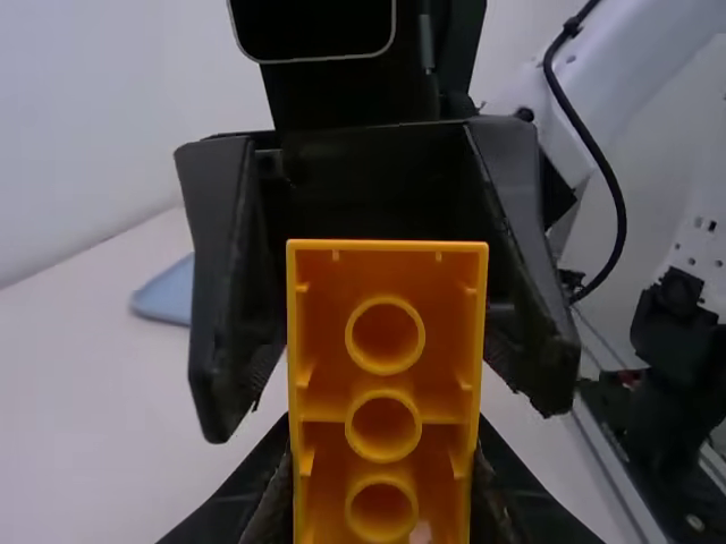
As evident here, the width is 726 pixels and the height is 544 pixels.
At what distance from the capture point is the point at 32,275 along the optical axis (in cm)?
58.6

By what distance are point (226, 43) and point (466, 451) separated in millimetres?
978

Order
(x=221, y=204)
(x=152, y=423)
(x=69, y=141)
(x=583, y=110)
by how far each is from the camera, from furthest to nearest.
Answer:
(x=69, y=141) → (x=152, y=423) → (x=583, y=110) → (x=221, y=204)

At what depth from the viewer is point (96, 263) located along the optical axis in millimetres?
616

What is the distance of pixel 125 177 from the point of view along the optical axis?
0.749m

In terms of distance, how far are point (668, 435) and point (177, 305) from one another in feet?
1.769

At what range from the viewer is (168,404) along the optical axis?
39.7 centimetres

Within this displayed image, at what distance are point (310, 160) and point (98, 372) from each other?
393 millimetres

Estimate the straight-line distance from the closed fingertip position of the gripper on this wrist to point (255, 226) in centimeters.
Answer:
5.7

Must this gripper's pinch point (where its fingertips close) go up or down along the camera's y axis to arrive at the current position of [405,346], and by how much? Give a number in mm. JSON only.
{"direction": "up", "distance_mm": 21}

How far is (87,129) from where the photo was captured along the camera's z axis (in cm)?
63.6

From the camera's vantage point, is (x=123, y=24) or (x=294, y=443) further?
(x=123, y=24)

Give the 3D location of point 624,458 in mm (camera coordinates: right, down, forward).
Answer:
(231, 168, 403)

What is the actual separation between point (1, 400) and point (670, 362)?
54.5 cm

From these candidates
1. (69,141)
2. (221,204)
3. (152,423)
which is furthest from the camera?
(69,141)

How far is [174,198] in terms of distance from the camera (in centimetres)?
92.5

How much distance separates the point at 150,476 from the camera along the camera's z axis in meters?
0.325

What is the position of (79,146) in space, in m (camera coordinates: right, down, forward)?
(-0.419, -0.186, 0.628)

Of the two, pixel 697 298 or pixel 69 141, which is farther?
pixel 69 141

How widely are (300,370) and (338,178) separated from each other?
2.79 inches

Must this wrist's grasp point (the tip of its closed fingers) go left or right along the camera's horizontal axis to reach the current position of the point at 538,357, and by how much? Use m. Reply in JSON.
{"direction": "right", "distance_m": 0.029}

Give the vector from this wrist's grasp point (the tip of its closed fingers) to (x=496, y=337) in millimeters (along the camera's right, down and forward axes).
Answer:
(27, -21, 4)

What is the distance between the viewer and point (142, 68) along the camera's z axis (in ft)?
2.400

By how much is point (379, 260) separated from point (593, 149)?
20.7cm

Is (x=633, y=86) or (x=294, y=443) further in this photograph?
(x=633, y=86)

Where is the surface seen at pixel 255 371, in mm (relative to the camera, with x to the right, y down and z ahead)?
(-25, 20, 93)

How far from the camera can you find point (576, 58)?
22.7 centimetres
